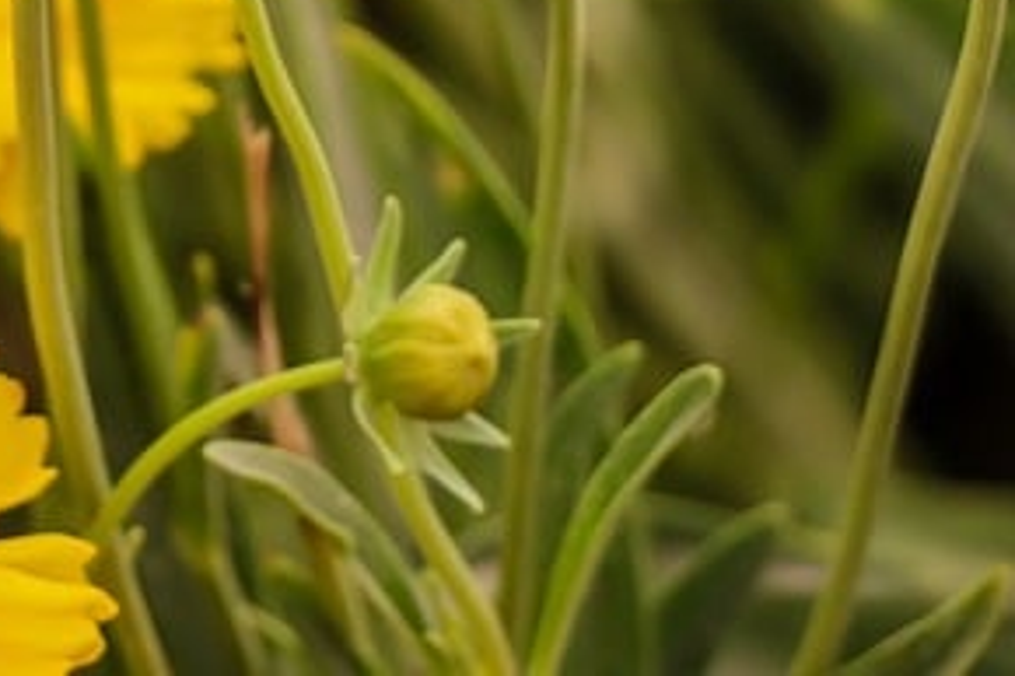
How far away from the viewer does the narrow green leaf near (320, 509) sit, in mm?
484 mm

